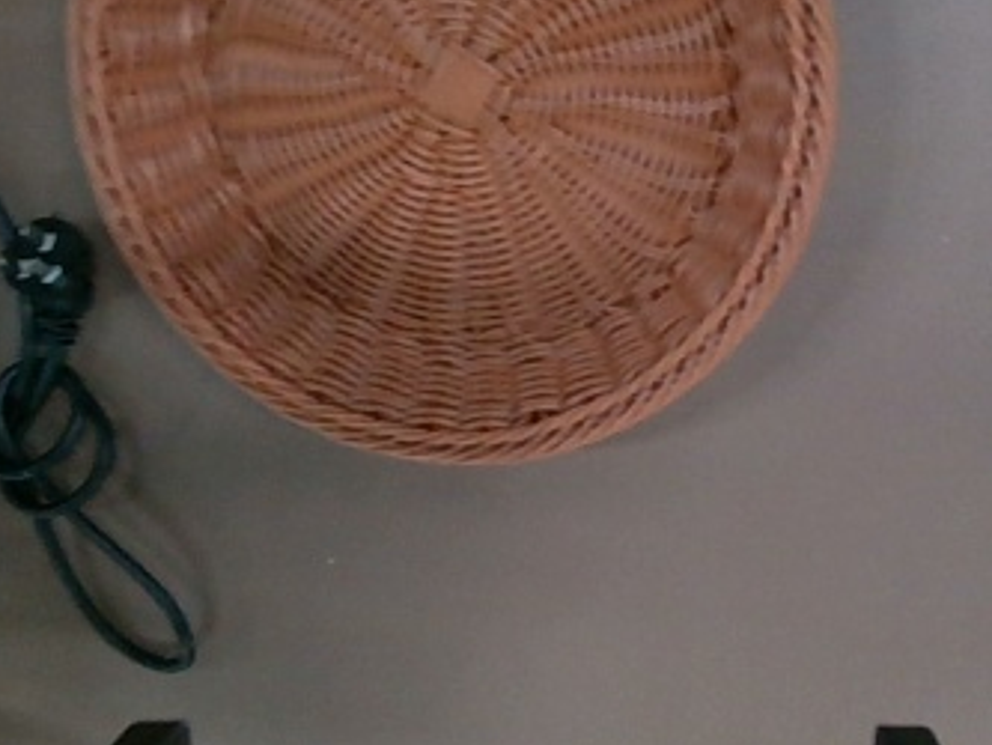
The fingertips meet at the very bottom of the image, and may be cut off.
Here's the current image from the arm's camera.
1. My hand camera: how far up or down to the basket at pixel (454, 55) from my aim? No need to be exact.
Up: 13 cm.
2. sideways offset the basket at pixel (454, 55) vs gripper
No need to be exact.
Left: 6 cm.
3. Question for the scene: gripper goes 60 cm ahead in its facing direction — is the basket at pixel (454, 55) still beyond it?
No.
